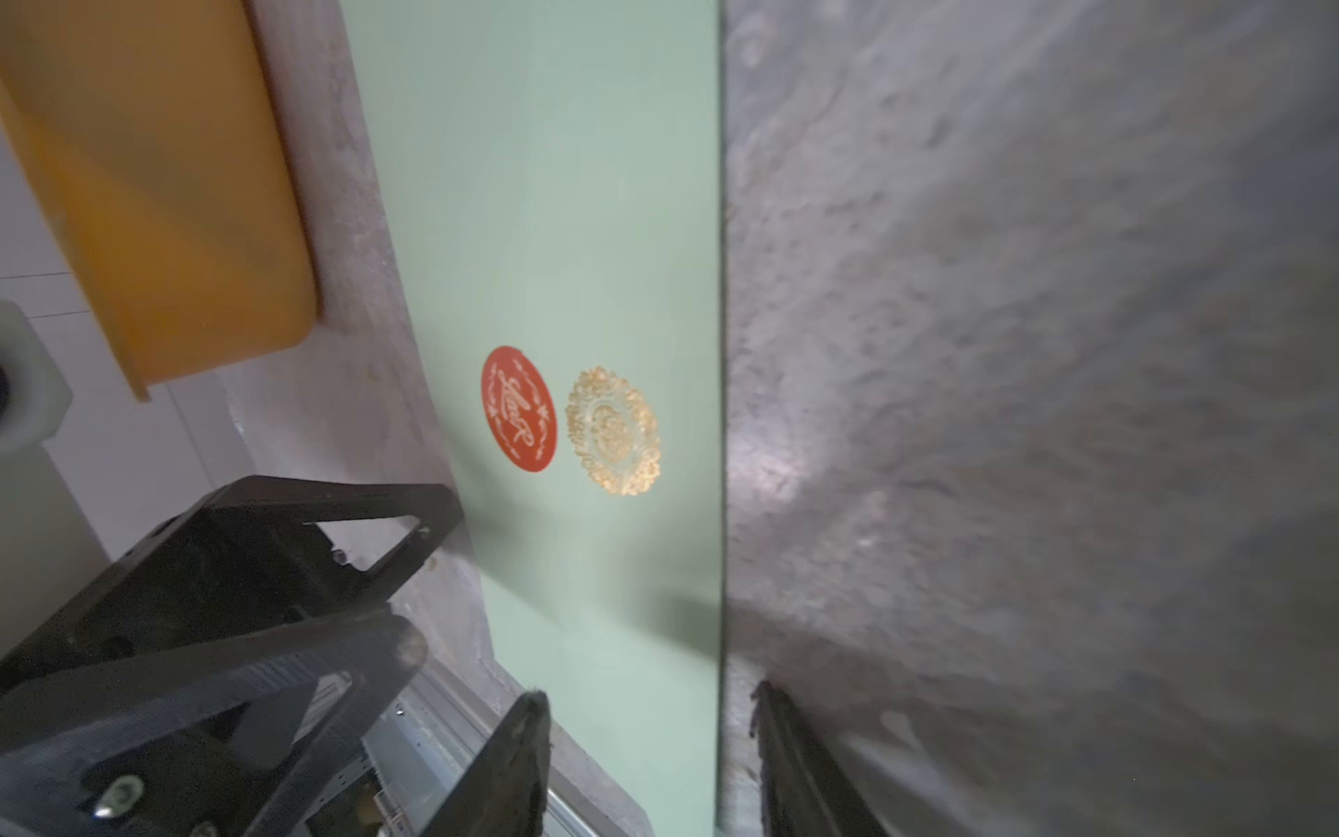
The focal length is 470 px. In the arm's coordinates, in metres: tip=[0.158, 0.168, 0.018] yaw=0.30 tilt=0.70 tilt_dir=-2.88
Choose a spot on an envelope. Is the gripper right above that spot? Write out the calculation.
Envelope: pixel (563, 217)
Going straight down, the gripper lands at: (692, 664)
Error right in the picture ≈ -0.032 m
Error up in the picture ≈ 0.084 m
Picture right, in the arm's axes = (cos(yaw), sin(yaw)) = (cos(0.30), sin(0.30)) = (0.955, 0.296)
Picture up, in the arm's axes = (-sin(yaw), cos(yaw)) = (-0.296, 0.955)
Move = error right × picture right + error up × picture up = -0.032 × (0.955, 0.296) + 0.084 × (-0.296, 0.955) = (-0.055, 0.071) m
Target = tip + move = (0.158, 0.168) + (-0.055, 0.071) = (0.103, 0.239) m
Length of the move = √((-0.055)² + 0.071²) = 0.090 m
Lined up (within 0.02 m)? 0.090 ≥ 0.02, so no
